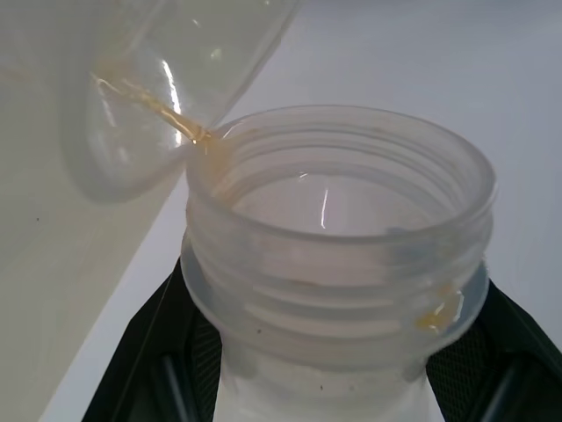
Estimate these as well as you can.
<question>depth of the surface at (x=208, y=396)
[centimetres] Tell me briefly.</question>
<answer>The depth of the surface at (x=208, y=396) is 6.8cm.</answer>
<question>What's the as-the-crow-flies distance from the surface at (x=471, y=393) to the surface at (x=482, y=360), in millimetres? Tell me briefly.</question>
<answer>The direct distance between the surface at (x=471, y=393) and the surface at (x=482, y=360) works out to 8mm.</answer>
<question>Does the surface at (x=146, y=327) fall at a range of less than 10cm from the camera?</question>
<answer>yes</answer>
